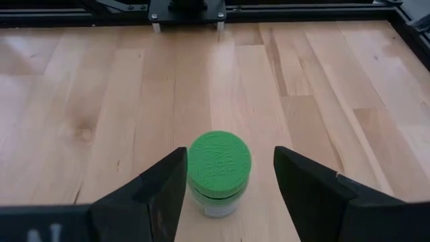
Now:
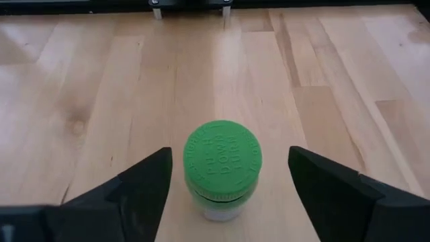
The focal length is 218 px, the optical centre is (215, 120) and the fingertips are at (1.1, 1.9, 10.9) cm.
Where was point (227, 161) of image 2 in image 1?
[223, 165]
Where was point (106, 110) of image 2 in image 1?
[111, 119]
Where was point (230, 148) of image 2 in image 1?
[225, 154]
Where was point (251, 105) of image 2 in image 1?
[243, 113]
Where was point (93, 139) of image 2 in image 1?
[100, 146]
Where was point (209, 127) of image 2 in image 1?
[207, 137]
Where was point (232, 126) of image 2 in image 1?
[226, 136]
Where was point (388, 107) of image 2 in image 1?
[363, 114]
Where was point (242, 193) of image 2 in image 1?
[236, 191]
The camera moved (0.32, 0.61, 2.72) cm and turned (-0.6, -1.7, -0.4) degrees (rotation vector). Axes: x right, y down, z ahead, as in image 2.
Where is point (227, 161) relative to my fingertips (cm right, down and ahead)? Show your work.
Match in image 1: (223, 165)
Lens distortion: small
With the camera's turn undone = (223, 165) rotated by (0.6, 1.7, 0.4) degrees = (229, 163)
Shift in x = 229 - 227 = 2 px, too small to triangulate
Depth by eye: about 12.3 cm
Right of the camera = (x - centre x) * depth / focal length = (227 - 215) * 12.3 / 218 = 0.7 cm
Down from the camera = (y - centre y) * depth / focal length = (161 - 120) * 12.3 / 218 = 2.3 cm
From the fingertips = (right, down, depth) - fingertips = (0.7, 2.3, 12.3) - (1.1, 1.9, 10.9) = (-0.4, 0.4, 1.4) cm
Would the fingertips close on that exact spot? maybe
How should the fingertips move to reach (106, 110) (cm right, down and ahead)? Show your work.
Match in image 1: (111, 119)
Lens distortion: small
With the camera's turn undone = (111, 119) rotated by (0.6, 1.7, 0.4) degrees = (119, 116)
Shift in x = 119 - 106 = 13 px
Pixels from centre = 119 - 215 = -96 px
Depth = (focal length * move right - pixels from centre * move ahead) / shift = (218 * 0.32 - (-96) * 2.72) / 13 = (69.76 - (-261.12)) / 13 = 330.88 / 13 = 25.5 cm
Right of the camera: about -12.9 cm
Down from the camera: about -1.2 cm
From the fingertips = (right, down, depth) - fingertips = (-12.9, -1.2, 25.5) - (1.1, 1.9, 10.9) = (-14.0, -3.1, 14.6) cm
Would the fingertips close on that exact spot? no
